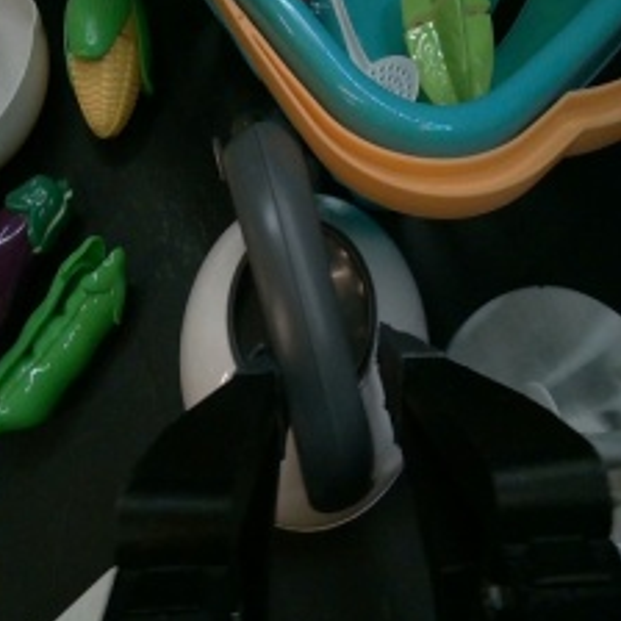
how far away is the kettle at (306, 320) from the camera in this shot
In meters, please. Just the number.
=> 0.111
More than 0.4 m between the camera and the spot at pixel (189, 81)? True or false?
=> False.
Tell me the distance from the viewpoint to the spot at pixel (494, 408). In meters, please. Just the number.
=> 0.088
